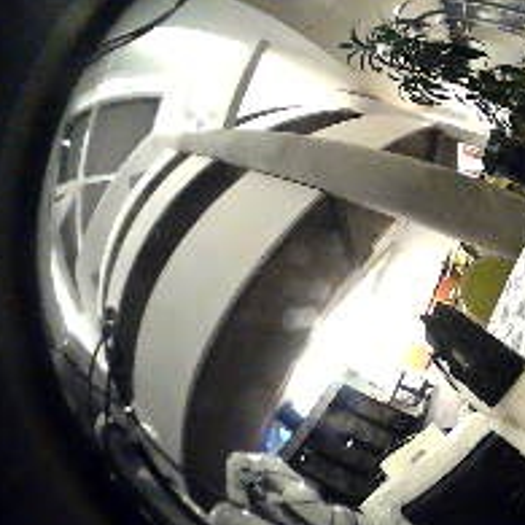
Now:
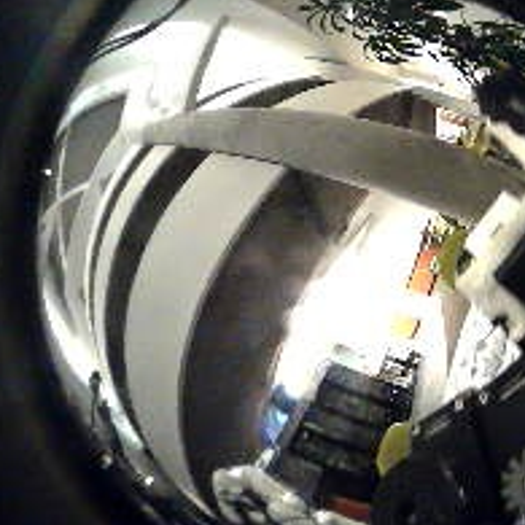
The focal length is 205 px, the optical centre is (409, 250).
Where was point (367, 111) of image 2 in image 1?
[396, 145]
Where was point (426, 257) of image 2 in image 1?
[445, 287]
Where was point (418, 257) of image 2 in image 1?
[437, 288]
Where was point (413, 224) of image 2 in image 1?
[434, 255]
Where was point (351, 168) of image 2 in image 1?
[380, 197]
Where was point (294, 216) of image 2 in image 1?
[324, 238]
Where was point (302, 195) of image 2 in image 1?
[334, 219]
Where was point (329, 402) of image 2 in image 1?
[336, 423]
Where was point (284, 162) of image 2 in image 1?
[319, 187]
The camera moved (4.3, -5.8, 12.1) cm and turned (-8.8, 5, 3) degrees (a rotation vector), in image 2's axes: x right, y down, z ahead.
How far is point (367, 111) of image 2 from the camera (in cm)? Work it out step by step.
Match in image 1: (396, 145)
Lens distortion: too large to triangulate
Depth ≈ 244.2 cm
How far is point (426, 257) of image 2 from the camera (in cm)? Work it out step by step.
Match in image 1: (445, 287)
Lens distortion: small
Corrected for the turn = (445, 287) rotated by (8.8, -5, -3) degrees = (427, 253)
Shift in y = 253 - 257 = -4 px, too small to triangulate
Depth ≈ 537.7 cm
